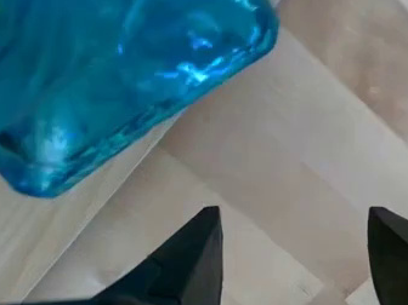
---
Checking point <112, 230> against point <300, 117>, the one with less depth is point <300, 117>.
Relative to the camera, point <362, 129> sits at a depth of 20.8 cm.
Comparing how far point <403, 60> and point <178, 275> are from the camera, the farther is point <403, 60>.
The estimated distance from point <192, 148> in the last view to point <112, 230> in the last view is 7.3 cm.
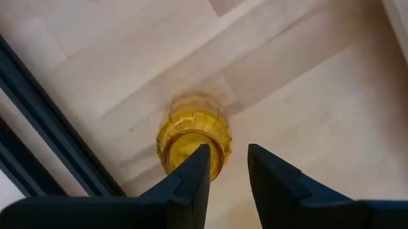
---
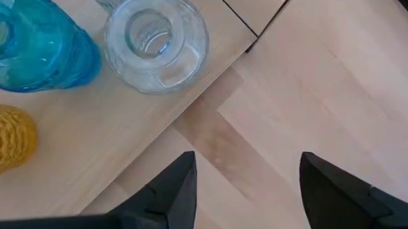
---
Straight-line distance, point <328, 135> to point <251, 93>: 10.8 cm.
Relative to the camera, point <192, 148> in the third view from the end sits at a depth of 22.5 cm.
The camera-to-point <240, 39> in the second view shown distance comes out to 22.1 cm.
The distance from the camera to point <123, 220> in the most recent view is 3.8 cm.
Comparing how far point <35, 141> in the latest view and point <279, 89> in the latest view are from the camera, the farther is point <279, 89> in the latest view.
